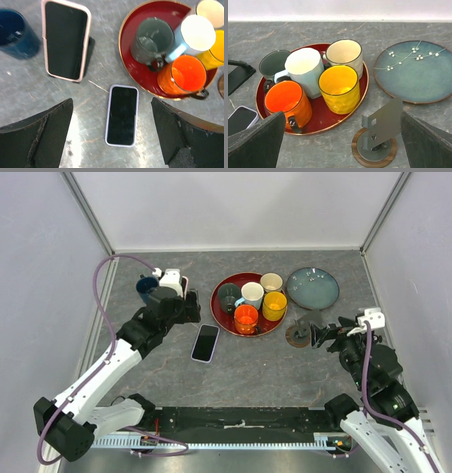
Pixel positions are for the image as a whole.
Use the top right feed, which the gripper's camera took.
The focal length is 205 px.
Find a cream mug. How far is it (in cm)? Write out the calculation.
Position in the image: (344, 54)
Edge pixels: (329, 46), (363, 63)
Size in the image = sqrt((363 - 329)^2 + (63 - 46)^2) = 38 px
Physical size ≈ 9.5 cm
Distance = focal length * physical size / size in the image = 205 * 9.5 / 38 = 51.2 cm
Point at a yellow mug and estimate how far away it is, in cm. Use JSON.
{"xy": [339, 87], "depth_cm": 51.3}
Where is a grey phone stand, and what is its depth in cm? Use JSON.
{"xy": [379, 129], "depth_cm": 35.1}
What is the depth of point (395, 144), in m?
0.42
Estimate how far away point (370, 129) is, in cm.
37.7
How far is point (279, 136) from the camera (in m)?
0.14
